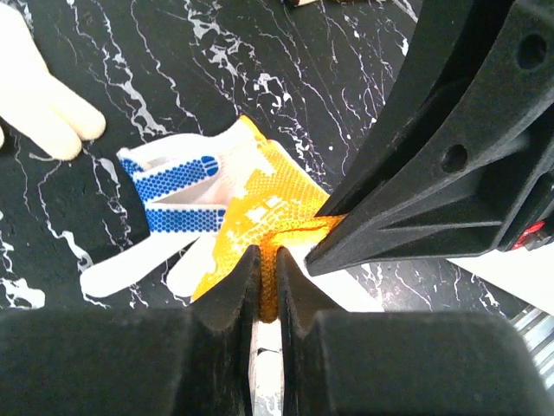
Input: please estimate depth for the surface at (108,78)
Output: 0.323 meters
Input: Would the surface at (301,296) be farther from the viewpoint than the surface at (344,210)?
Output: no
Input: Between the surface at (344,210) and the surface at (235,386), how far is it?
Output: 0.094 meters
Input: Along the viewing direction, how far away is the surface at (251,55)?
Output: 0.363 meters
